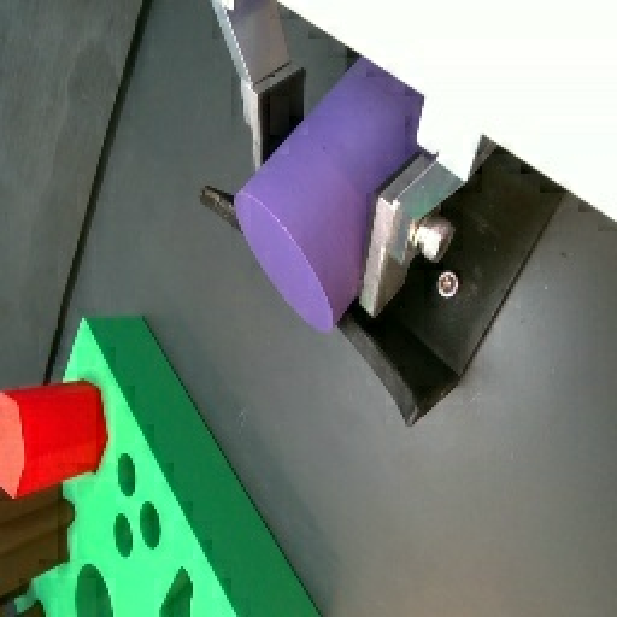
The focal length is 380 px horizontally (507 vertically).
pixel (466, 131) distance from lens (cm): 9.3
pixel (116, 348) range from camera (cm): 27.9
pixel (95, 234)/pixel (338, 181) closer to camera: pixel (338, 181)
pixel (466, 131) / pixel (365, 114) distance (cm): 4.6
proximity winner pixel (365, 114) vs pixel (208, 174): pixel (365, 114)
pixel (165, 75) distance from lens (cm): 30.6
